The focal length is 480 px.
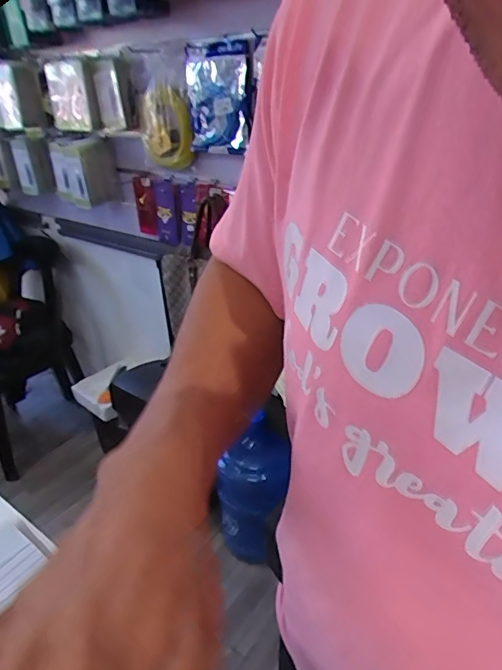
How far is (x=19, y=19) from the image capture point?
53.33 inches

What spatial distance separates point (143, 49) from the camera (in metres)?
1.129

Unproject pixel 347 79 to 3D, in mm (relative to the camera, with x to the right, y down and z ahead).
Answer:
(42, -110, 208)

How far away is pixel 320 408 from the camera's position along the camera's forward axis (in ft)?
0.719

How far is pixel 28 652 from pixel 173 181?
1.216 meters

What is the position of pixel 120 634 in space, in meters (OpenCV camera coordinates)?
(-0.048, 0.109, 0.176)

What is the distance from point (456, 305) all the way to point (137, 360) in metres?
1.705

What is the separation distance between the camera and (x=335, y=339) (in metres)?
0.201

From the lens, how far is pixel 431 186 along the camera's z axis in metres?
0.169

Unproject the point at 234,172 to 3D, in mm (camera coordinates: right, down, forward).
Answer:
(-40, -387, 1147)

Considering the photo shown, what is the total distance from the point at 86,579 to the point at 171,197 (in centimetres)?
116.6

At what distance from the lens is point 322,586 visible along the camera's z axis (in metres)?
0.263

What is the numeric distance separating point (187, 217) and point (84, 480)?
41.02 inches

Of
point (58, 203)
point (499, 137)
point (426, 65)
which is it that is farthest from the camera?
point (58, 203)

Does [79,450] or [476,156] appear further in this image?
[79,450]

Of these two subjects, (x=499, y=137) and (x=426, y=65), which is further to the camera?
(x=426, y=65)

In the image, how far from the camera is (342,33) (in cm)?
21.1

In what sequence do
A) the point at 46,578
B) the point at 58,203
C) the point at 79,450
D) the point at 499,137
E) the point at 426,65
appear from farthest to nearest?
1. the point at 79,450
2. the point at 58,203
3. the point at 46,578
4. the point at 426,65
5. the point at 499,137

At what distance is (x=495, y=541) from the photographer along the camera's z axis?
165 mm

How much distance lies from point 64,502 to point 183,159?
3.996ft

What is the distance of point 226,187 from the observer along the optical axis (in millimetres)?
1155
